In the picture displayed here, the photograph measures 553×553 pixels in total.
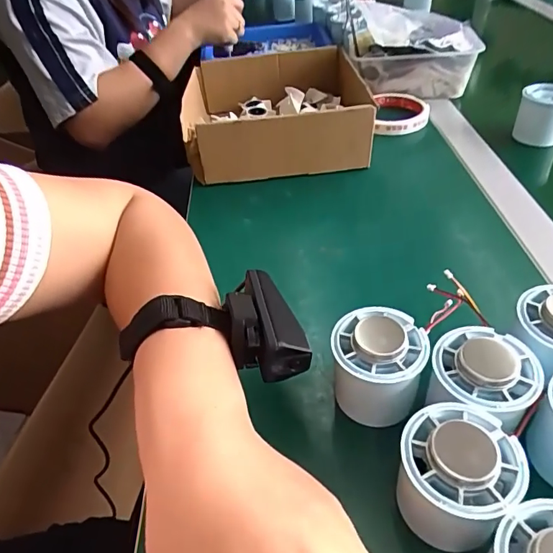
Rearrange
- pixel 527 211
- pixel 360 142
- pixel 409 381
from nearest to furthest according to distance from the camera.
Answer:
pixel 409 381 → pixel 360 142 → pixel 527 211

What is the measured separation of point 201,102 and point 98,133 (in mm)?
173

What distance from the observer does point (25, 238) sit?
0.270 m

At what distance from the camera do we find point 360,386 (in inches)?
10.27

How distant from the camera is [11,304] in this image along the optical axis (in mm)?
279

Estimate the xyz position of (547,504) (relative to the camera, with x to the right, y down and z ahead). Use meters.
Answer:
(0.116, 0.097, 0.197)

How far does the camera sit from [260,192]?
0.491 meters

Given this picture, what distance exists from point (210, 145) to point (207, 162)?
0.88 inches

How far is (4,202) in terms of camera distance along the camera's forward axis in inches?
10.25

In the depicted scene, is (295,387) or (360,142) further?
(360,142)

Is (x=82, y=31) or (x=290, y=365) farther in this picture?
(x=82, y=31)

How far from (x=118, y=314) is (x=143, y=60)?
0.483 metres

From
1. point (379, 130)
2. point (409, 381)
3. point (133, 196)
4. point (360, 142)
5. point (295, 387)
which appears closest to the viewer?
point (409, 381)

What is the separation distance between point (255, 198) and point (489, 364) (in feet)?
0.996

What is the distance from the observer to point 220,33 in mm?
682

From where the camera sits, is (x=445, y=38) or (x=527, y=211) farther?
(x=527, y=211)

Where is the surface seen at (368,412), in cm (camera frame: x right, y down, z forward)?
(5.6, 8.2, 27.9)

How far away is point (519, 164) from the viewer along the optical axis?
1.875 ft

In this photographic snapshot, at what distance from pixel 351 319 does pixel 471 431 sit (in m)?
0.091

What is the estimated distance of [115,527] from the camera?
0.449 m

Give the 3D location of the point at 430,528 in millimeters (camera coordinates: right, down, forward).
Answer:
(80, 130, 239)

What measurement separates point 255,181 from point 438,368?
0.316 m

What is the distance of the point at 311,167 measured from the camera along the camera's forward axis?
490 millimetres
